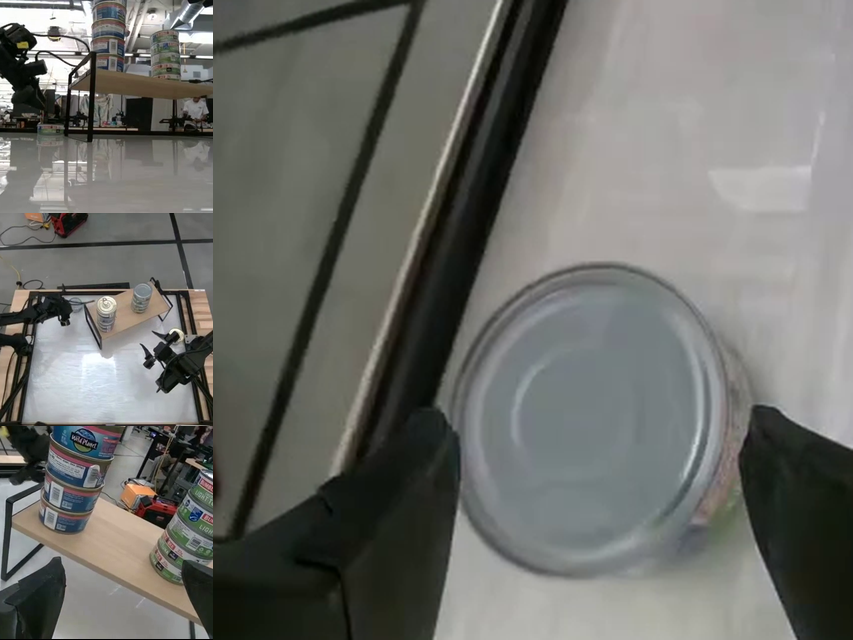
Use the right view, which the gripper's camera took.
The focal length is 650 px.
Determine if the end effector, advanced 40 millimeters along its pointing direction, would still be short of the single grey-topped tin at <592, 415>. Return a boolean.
True
